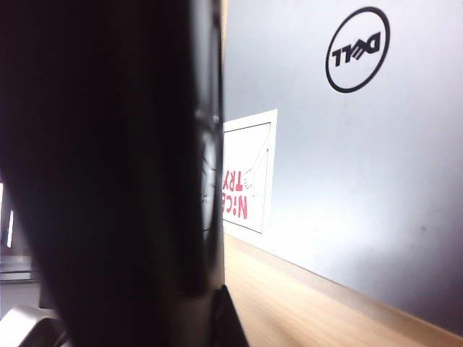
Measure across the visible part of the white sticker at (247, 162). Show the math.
Real span ≈ 8.4 cm
Edge pixels: (242, 226), (251, 116)
Span in pixels = √((251 - 242)² + (226 - 116)²) = 110 px
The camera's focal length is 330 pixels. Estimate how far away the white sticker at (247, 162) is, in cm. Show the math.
Distance = focal length × real span / span in pixels = 330 × 8.4 / 110 = 25.2 cm
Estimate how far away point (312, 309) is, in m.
0.203
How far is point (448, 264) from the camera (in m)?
0.115
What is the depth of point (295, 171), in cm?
19.6
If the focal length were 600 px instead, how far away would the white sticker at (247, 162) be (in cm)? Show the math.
Distance = focal length × real span / span in pixels = 600 × 8.4 / 110 = 45.8 cm
